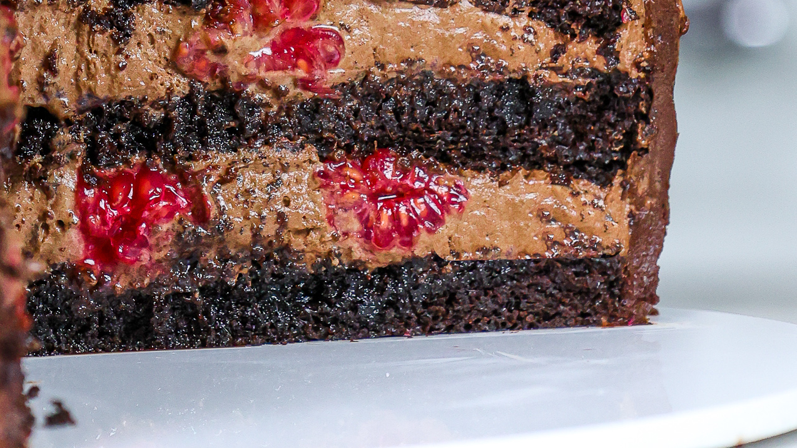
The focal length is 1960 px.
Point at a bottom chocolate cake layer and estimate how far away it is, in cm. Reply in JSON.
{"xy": [329, 301], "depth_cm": 29.5}
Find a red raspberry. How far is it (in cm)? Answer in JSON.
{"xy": [258, 22], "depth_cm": 29.0}
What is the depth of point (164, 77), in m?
0.29
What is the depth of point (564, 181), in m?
0.30
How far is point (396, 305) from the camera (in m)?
0.30
